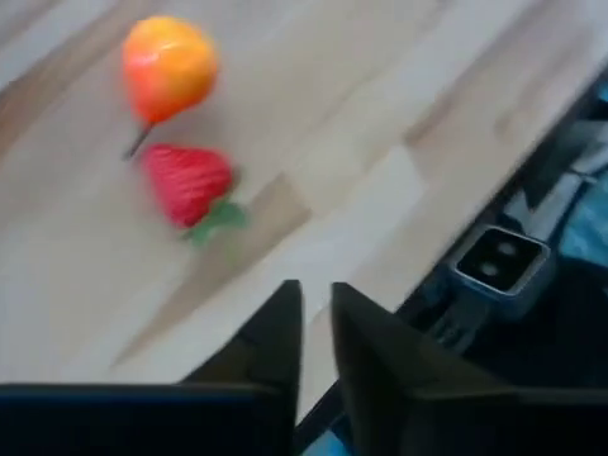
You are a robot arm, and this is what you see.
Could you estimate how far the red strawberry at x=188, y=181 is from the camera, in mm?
143 mm
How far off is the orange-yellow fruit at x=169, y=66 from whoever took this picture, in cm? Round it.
13 cm
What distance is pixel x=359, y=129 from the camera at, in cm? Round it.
22 cm
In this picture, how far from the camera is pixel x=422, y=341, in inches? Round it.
3 in
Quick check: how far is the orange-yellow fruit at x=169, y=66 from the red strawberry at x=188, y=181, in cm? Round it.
4 cm
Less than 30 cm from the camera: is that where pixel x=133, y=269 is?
yes
